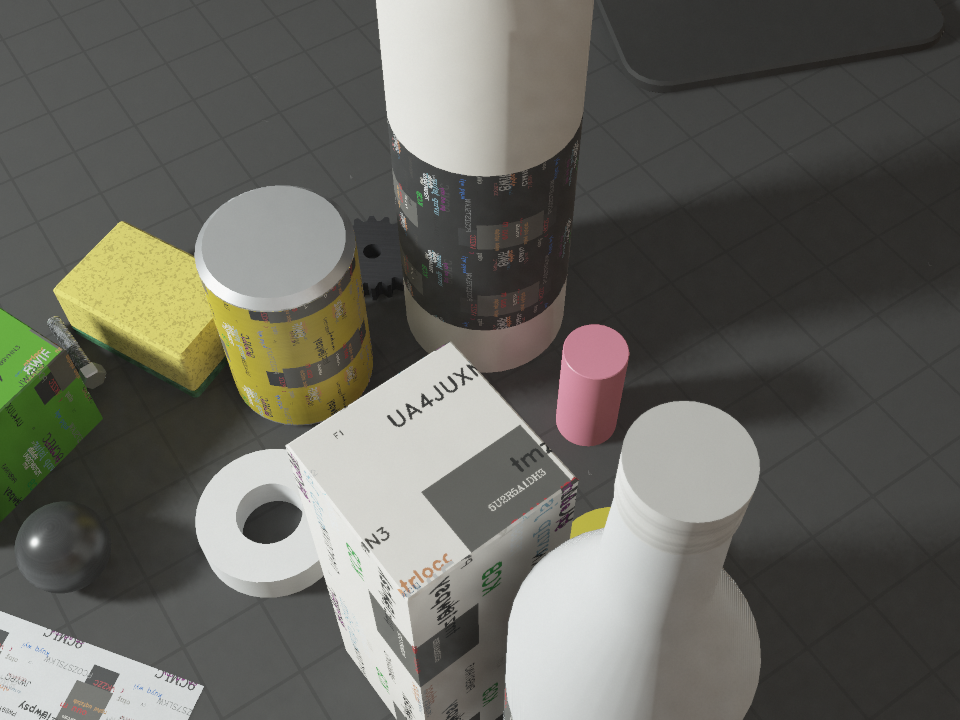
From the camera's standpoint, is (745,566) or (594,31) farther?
(594,31)

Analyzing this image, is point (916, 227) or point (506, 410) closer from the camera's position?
point (506, 410)

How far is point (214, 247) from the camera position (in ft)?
1.734

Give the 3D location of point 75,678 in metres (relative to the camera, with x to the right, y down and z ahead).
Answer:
(-0.186, 0.146, 0.531)

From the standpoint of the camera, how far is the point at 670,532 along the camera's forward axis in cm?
24.9

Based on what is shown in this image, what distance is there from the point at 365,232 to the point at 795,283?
0.246 metres

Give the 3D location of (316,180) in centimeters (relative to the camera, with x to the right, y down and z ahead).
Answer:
(-9.9, -10.8, 69.7)

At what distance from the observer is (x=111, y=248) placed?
2.029ft

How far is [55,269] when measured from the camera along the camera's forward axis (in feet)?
2.168

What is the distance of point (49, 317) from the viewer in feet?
2.108

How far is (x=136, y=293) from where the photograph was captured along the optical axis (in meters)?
0.602

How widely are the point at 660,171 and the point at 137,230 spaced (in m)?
0.307

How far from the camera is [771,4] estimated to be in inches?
30.23

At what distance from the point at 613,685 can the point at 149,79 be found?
56.8 cm

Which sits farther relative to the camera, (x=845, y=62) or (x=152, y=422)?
(x=845, y=62)

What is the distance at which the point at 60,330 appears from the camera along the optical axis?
62.6 centimetres

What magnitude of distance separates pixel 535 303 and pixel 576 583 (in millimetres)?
283
